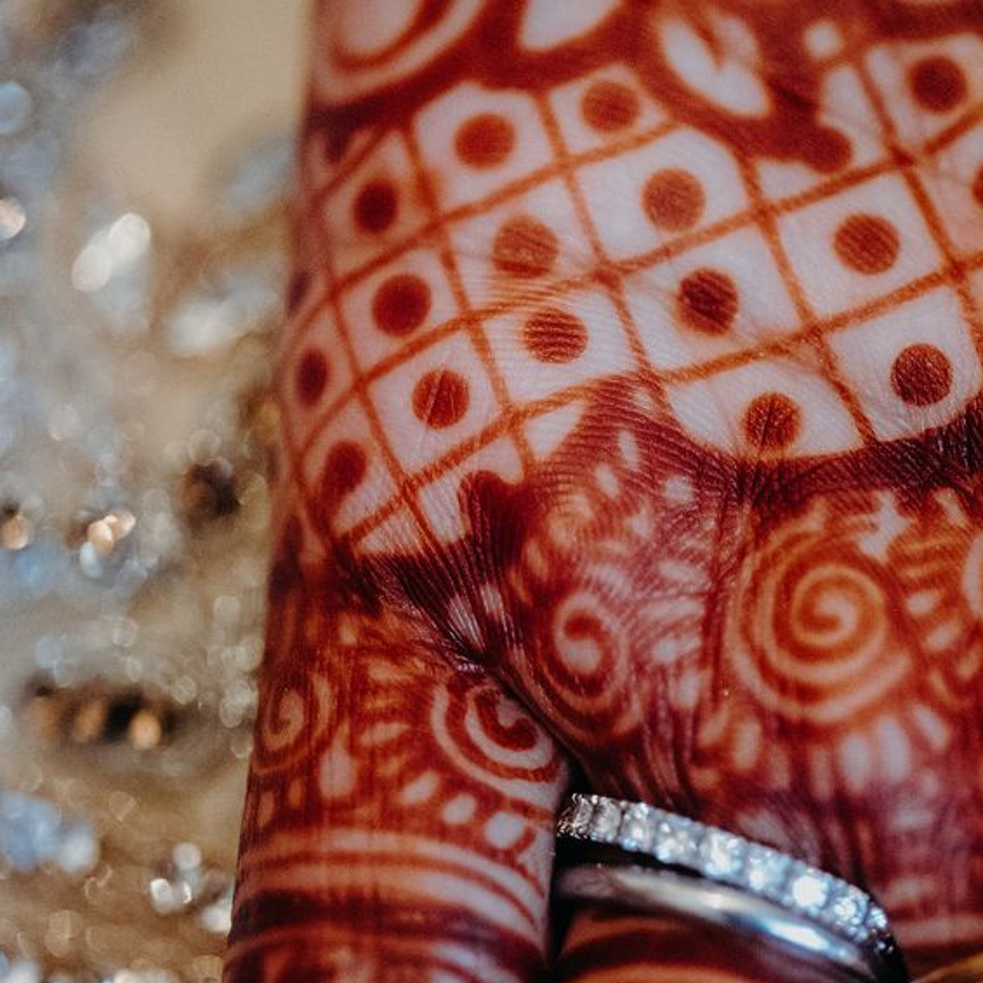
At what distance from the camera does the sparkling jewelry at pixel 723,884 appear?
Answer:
119 mm.
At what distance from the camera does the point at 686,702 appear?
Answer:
121 mm.
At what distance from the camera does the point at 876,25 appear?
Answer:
131 mm.
